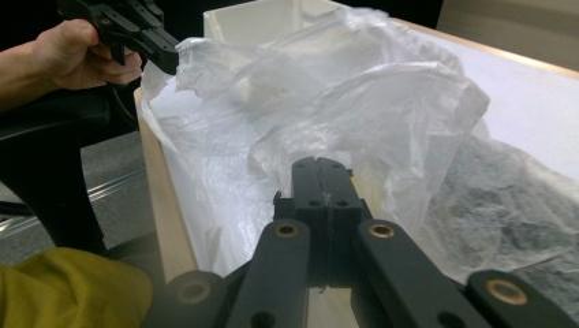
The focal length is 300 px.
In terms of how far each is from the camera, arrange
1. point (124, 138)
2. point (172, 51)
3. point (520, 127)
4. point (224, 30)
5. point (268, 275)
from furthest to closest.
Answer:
1. point (124, 138)
2. point (224, 30)
3. point (520, 127)
4. point (172, 51)
5. point (268, 275)

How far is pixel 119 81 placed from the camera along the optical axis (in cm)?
33.3

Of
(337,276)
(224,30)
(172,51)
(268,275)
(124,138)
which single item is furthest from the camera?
(124,138)

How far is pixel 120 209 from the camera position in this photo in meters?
1.38

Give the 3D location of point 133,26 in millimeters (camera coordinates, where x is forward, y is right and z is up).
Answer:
(256, -135, 119)

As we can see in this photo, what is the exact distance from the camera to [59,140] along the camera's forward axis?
376mm

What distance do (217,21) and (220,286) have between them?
57.1cm

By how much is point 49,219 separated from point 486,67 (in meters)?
0.69

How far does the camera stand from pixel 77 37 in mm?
259

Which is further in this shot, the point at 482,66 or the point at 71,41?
the point at 482,66

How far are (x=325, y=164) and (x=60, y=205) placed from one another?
1.599ft

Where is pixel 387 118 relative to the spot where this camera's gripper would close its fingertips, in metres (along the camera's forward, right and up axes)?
(0.049, 0.045, 0.031)

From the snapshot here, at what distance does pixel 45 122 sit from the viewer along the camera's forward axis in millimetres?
357

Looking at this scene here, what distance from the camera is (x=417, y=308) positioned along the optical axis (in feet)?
0.16

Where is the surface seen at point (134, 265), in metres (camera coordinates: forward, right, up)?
(0.376, -0.197, -0.130)

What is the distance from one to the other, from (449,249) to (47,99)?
49.1 centimetres

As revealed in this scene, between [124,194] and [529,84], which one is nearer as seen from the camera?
[529,84]

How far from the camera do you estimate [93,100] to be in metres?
0.40

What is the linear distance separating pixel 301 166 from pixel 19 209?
1.53 meters

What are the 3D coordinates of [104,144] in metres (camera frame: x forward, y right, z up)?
(1.817, -1.136, 0.120)

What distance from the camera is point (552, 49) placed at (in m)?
1.24

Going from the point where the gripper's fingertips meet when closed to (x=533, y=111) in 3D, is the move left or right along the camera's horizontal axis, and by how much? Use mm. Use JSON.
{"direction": "right", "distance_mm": 269}

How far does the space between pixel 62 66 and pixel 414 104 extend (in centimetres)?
33.7

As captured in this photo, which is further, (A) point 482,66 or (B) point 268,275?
(A) point 482,66

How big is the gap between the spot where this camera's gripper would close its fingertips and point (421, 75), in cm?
9.6

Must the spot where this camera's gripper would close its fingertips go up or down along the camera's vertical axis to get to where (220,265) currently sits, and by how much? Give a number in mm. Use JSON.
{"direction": "down", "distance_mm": 72}

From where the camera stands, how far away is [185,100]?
1.491 feet
